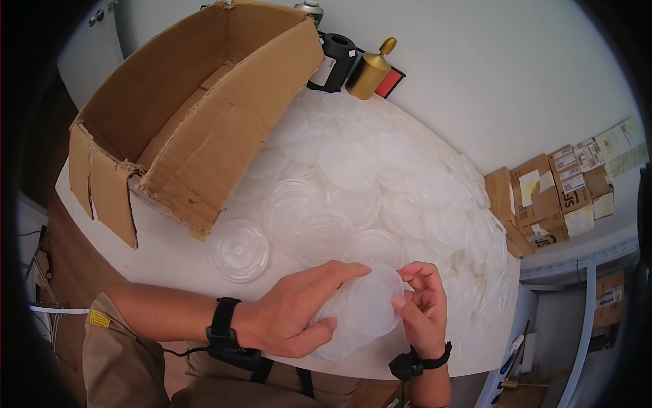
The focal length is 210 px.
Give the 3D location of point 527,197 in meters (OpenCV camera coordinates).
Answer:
(0.532, -0.049, 0.398)

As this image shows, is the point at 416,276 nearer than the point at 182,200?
No

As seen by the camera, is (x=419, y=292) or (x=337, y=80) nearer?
(x=419, y=292)

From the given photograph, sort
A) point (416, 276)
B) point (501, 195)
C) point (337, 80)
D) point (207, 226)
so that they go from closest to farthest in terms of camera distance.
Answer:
point (207, 226) < point (416, 276) < point (337, 80) < point (501, 195)

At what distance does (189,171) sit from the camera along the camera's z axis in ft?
0.441

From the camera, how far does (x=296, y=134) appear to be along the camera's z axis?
28.3cm

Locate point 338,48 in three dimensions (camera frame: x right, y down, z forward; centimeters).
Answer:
(0.4, -31.2, 30.2)

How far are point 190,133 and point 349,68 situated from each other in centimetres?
37.5

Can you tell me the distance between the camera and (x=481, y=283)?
1.248 ft

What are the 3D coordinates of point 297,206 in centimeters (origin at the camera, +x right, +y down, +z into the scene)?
(-5.4, -1.2, 28.6)

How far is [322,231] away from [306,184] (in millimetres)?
68

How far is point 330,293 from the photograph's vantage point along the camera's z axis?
0.619ft

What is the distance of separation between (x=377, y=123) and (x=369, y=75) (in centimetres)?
11.8

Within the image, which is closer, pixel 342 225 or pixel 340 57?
pixel 342 225

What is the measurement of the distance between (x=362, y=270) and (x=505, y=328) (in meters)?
0.669

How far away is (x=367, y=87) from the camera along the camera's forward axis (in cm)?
40.7

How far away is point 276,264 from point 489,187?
628 millimetres

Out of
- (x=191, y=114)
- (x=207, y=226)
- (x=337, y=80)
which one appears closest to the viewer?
(x=191, y=114)

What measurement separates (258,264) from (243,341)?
0.365 ft

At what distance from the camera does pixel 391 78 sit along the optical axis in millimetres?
416

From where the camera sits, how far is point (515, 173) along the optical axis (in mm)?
468

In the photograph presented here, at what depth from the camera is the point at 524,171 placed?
0.443 metres

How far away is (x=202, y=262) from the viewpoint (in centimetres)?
23.9
